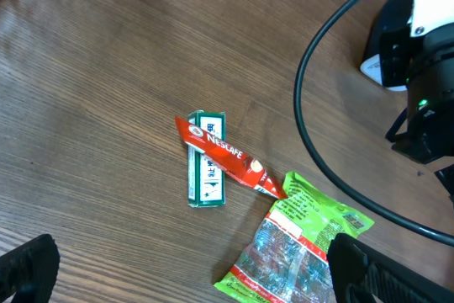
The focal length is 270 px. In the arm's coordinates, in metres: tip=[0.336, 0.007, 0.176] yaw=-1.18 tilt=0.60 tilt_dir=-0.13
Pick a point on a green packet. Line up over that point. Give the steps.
Green packet: at (279, 273)
Where the gripper would land: (132, 195)
Gap right in the image ≈ 0.162 m
Gap up in the image ≈ -0.090 m
Image right, in the arm's axes = (cos(yaw), sin(yaw)) = (cos(-1.18), sin(-1.18)) = (0.381, -0.925)
Image up, in the arm's axes = (-sin(yaw), cos(yaw)) = (0.925, 0.381)
Move = gap right × image right + gap up × image up = 0.162 × (0.381, -0.925) + (-0.090) × (0.925, 0.381) = (-0.022, -0.184) m
Target = tip + move = (0.336, 0.007) + (-0.022, -0.184) = (0.314, -0.177) m
Distance to move = √((-0.022)² + (-0.184)²) = 0.185 m
Lined up before moving (within 0.02 m)? 0.185 ≥ 0.02, so no
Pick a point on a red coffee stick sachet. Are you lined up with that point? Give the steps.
Red coffee stick sachet: at (238, 164)
Where the gripper would land: (132, 195)
Gap right in the image ≈ 0.104 m
Gap up in the image ≈ 0.032 m
Image right, in the arm's axes = (cos(yaw), sin(yaw)) = (cos(-1.18), sin(-1.18)) = (0.381, -0.925)
Image up, in the arm's axes = (-sin(yaw), cos(yaw)) = (0.925, 0.381)
Move = gap right × image right + gap up × image up = 0.104 × (0.381, -0.925) + 0.032 × (0.925, 0.381) = (0.069, -0.084) m
Target = tip + move = (0.336, 0.007) + (0.069, -0.084) = (0.405, -0.077) m
Distance to move = √(0.069² + (-0.084)²) = 0.109 m
Lined up (within 0.02 m)? 0.109 ≥ 0.02, so no
